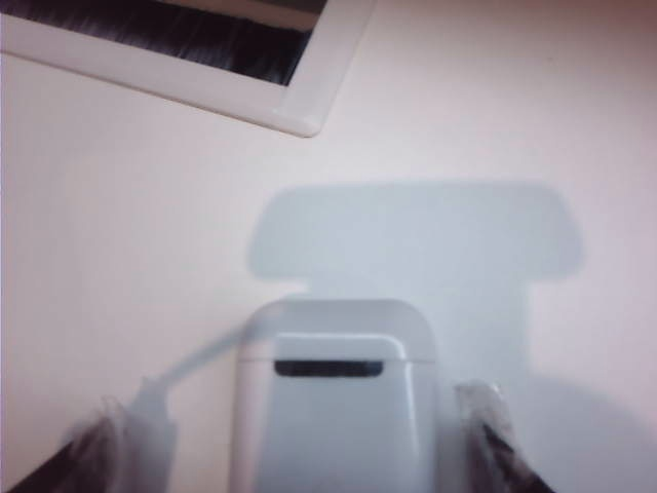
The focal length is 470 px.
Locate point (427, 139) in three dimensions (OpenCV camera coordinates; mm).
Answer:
(26, -29, 130)

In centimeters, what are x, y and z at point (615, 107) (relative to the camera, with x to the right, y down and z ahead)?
(7.5, -3.7, 12.5)

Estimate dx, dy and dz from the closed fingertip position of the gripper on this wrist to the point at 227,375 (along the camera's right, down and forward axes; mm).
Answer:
(-18, -4, 22)

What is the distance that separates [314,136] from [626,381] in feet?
0.325

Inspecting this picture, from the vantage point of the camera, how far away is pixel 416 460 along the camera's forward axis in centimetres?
9.0

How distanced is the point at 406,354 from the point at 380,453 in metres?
0.019

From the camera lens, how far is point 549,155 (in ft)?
0.405

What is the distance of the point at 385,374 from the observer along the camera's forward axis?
0.307ft

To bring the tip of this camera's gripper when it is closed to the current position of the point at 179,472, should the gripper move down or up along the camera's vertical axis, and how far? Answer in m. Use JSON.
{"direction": "down", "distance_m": 0.017}

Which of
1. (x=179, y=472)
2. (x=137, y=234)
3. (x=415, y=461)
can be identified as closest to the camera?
(x=415, y=461)

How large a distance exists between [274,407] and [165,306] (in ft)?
0.156

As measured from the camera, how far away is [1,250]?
13.7cm

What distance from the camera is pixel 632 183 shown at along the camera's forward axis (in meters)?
0.119

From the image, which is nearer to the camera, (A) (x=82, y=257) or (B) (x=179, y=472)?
(B) (x=179, y=472)

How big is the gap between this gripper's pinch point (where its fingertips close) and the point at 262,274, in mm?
42

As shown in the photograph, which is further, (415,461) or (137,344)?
(137,344)

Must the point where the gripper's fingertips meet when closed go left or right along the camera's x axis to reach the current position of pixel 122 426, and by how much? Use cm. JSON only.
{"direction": "left", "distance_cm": 4.4}

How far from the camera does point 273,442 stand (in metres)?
0.094

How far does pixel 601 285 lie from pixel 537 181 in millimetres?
30

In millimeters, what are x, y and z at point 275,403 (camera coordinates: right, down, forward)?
(-12, 32, 96)

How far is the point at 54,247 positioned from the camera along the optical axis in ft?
0.443

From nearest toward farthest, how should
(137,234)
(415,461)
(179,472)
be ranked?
(415,461) → (179,472) → (137,234)

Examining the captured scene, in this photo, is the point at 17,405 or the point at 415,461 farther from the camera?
the point at 17,405

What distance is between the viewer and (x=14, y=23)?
6.42 inches

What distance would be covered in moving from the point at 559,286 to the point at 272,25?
4.47 inches

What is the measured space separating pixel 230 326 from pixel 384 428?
5.0 cm

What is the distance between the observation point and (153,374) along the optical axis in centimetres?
12.0
